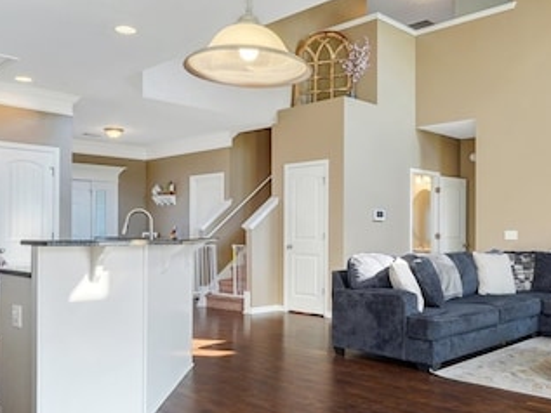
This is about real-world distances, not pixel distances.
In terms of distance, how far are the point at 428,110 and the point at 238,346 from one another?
4.51m

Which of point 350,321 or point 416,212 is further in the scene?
point 416,212

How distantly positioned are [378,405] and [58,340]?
198 cm

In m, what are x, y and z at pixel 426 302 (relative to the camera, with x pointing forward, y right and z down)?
(5.03, 1.40, 0.89)

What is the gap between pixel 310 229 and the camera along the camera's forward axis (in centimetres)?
759

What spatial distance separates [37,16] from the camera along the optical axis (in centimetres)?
447

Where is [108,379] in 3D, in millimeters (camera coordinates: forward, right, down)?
(3223, -930, 979)

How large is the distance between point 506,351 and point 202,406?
294 cm

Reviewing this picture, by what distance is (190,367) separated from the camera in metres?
4.56

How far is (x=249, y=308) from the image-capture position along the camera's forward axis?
25.1 feet

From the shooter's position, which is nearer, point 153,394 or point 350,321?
point 153,394

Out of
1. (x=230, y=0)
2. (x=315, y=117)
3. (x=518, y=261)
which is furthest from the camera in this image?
(x=315, y=117)

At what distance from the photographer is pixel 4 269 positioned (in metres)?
3.35

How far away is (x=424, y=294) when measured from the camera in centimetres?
500

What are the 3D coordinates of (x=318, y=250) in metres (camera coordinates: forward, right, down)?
(7.46, 0.60, 0.60)

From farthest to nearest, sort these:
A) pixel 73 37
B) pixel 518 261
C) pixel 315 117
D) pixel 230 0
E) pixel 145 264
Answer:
pixel 315 117, pixel 518 261, pixel 73 37, pixel 230 0, pixel 145 264

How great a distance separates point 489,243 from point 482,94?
2002 mm

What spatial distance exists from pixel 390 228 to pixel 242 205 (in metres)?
2.64

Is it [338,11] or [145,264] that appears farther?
[338,11]

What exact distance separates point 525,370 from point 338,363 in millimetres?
1530

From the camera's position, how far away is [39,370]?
117 inches

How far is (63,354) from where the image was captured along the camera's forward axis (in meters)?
3.05

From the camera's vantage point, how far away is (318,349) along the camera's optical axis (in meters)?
5.31
